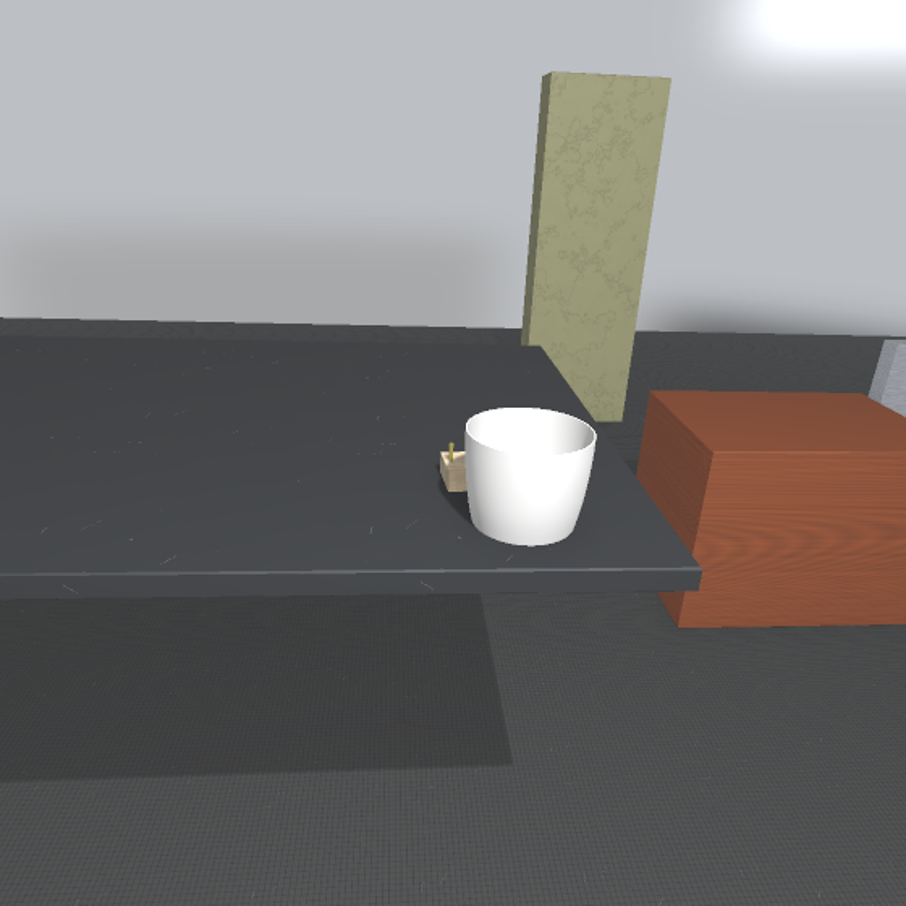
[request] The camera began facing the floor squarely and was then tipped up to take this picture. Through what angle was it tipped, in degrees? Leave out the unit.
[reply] 66
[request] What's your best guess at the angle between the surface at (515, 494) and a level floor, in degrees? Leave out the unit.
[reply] 85
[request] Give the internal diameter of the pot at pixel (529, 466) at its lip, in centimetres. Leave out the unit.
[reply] 13.8
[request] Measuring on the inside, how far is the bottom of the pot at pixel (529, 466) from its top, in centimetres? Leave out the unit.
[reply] 10.4
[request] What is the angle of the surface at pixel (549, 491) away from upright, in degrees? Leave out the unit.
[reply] 4
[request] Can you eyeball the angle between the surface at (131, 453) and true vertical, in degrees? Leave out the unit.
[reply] 90
